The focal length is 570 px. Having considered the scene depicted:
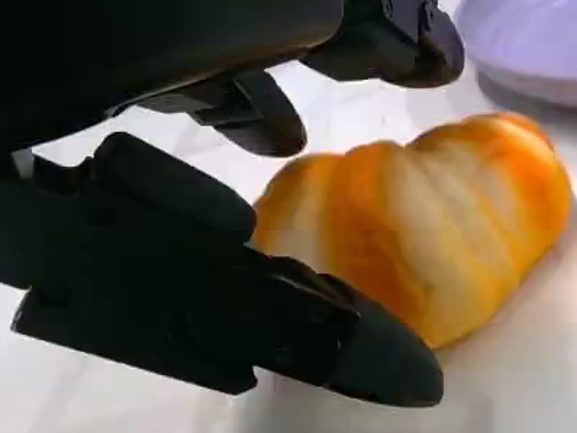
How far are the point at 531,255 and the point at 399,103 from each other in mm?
153

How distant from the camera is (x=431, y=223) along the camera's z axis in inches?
5.34

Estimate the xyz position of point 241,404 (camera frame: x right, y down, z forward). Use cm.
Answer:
(-1.4, 5.6, 17.5)

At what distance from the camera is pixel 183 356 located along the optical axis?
94 millimetres

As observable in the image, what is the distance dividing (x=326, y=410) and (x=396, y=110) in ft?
0.553

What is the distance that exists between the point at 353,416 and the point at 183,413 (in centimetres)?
5.6

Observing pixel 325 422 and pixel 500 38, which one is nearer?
pixel 325 422

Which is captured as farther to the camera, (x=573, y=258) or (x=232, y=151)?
(x=232, y=151)

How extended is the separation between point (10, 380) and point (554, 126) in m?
0.234

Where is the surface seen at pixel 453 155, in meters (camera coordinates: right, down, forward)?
(0.044, -0.016, 0.148)

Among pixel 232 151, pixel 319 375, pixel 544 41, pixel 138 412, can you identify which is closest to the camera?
pixel 319 375

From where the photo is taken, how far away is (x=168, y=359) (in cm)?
9.3

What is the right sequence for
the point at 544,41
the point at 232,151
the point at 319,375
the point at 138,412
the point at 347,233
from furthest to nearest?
the point at 232,151, the point at 544,41, the point at 138,412, the point at 347,233, the point at 319,375

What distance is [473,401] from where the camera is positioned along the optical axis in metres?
0.143

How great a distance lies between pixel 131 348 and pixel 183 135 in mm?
289

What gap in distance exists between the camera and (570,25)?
266mm

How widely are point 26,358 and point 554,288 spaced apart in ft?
0.654

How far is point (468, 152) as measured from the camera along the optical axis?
14.9 cm

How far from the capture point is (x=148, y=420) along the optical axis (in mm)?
185

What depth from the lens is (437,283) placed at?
0.134 metres

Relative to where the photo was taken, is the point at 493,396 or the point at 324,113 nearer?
the point at 493,396

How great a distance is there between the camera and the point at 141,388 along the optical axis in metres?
0.198

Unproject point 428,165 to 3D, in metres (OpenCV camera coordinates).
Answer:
(0.036, -0.013, 0.144)
